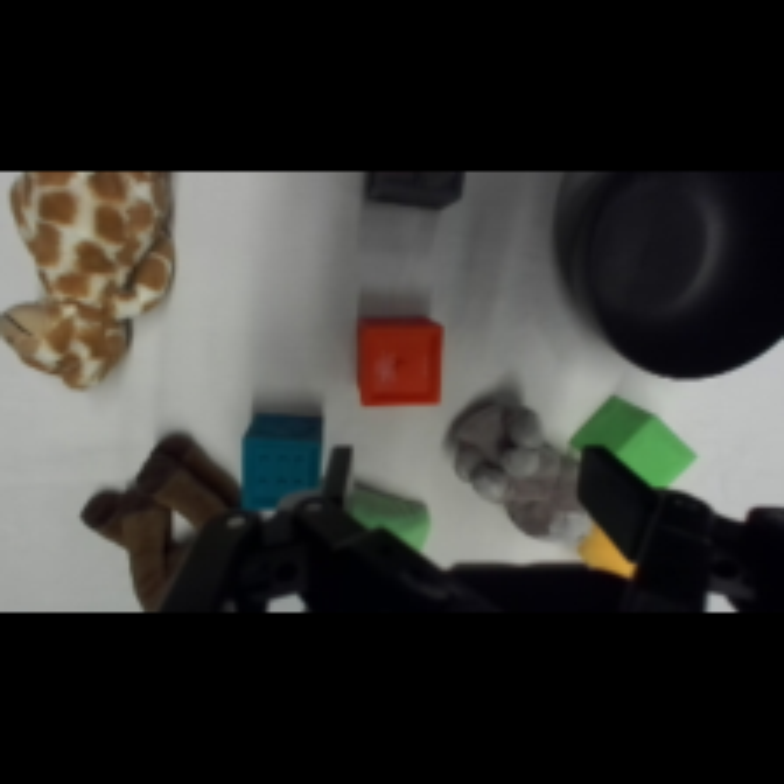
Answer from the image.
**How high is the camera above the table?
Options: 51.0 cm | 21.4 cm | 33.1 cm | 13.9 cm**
33.1 cm

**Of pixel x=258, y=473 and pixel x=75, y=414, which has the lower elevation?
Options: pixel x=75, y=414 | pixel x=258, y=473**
pixel x=75, y=414

